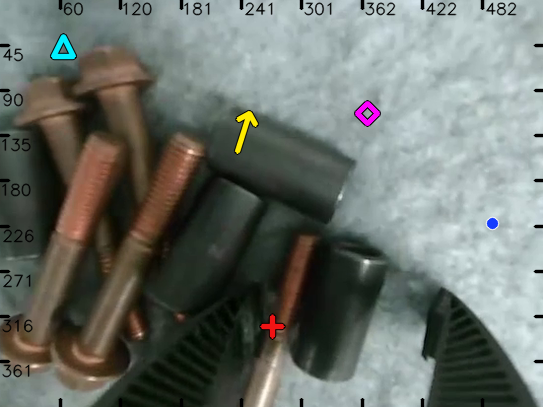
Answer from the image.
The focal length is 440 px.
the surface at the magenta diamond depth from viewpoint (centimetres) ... 11
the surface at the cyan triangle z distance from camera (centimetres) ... 12
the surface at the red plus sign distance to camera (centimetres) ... 12
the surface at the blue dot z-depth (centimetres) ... 11
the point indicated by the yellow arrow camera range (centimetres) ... 11
